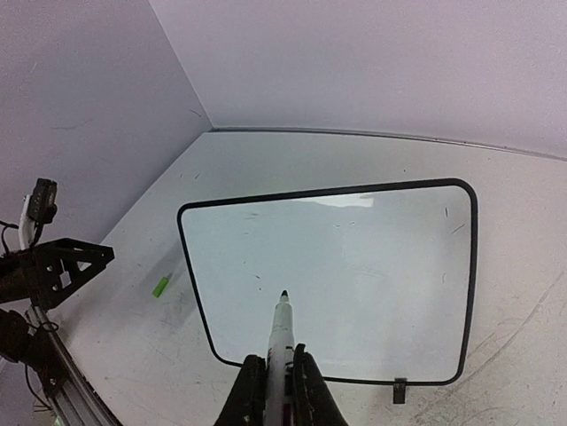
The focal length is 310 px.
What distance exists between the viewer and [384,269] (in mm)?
250

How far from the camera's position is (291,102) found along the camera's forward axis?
2.388 ft

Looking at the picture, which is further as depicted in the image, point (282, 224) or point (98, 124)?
point (98, 124)

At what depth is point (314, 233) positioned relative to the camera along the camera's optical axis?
26.9 centimetres

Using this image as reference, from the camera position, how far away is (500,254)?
13.61 inches

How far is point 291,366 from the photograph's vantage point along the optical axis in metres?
0.087

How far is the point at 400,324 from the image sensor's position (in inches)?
10.05

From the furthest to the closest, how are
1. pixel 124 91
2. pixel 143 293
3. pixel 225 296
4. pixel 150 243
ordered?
pixel 124 91
pixel 150 243
pixel 143 293
pixel 225 296

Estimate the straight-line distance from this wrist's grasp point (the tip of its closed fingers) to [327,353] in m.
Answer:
0.227

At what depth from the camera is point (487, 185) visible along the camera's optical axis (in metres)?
0.429

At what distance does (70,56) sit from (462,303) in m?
0.872

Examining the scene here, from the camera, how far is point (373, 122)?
2.097ft

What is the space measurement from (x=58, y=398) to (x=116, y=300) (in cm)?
23.8

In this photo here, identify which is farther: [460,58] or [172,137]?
[172,137]

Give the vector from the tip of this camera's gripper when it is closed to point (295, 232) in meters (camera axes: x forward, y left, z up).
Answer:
(0.182, -0.015, 0.035)

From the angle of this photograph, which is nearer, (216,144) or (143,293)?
(143,293)

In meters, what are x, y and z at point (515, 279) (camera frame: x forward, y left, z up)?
(0.313, -0.316, -0.086)

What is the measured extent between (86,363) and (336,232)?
520 millimetres

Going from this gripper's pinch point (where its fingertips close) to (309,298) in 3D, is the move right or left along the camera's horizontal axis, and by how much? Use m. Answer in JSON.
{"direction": "right", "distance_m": 0.029}

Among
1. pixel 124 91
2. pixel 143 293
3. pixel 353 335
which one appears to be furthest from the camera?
pixel 124 91

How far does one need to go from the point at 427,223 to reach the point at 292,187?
0.379m

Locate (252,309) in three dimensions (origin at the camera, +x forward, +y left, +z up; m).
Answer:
(0.318, 0.026, -0.102)

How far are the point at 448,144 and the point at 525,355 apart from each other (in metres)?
0.416

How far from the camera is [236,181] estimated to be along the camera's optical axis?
2.200 feet

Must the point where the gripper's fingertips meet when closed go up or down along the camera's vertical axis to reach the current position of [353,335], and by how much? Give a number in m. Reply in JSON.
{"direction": "down", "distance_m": 0.068}

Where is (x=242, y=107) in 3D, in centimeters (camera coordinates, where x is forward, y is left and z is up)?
(83.3, 9.8, 30.3)

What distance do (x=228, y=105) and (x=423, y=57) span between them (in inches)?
22.35
